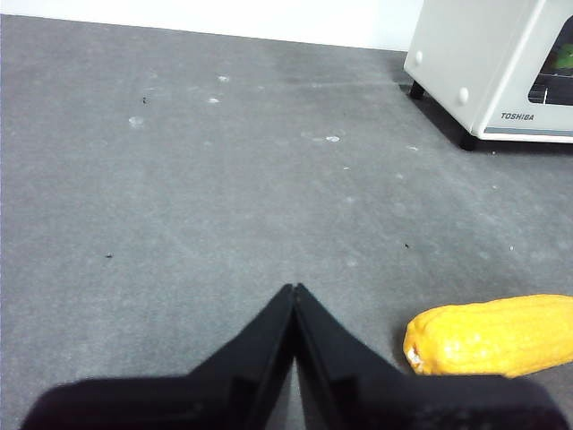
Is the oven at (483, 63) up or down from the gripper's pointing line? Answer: Up
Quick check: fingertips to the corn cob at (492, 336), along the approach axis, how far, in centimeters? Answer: ~7.1 cm
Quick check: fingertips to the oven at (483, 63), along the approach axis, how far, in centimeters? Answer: ~34.8 cm
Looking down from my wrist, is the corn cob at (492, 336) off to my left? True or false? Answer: False
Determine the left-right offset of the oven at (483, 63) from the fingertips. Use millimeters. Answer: Right 196 mm
